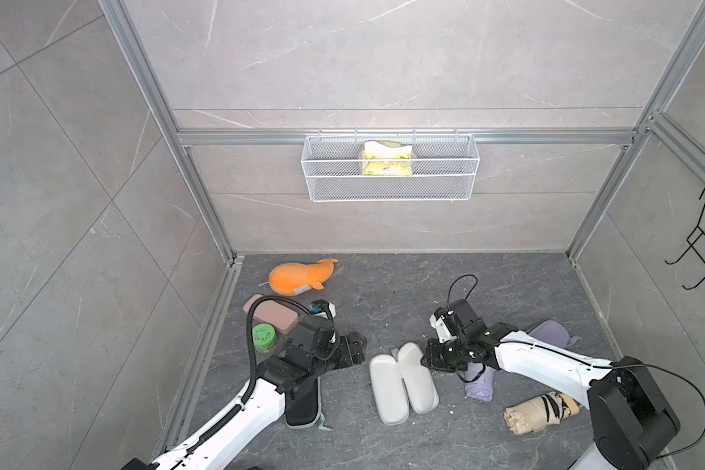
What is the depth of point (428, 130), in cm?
92.2
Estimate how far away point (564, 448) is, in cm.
83.6
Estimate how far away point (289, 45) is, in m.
0.789
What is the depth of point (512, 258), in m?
1.218
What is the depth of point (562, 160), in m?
1.002
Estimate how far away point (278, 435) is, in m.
0.859
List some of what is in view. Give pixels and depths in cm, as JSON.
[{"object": "orange plush whale toy", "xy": [287, 279], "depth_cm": 109.1}, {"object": "yellow packet in basket", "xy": [380, 157], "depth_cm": 88.8}]
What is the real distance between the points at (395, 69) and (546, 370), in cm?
71.5
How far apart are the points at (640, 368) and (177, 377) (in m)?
1.058
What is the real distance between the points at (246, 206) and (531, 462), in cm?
104.2
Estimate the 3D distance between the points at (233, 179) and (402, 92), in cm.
53.8
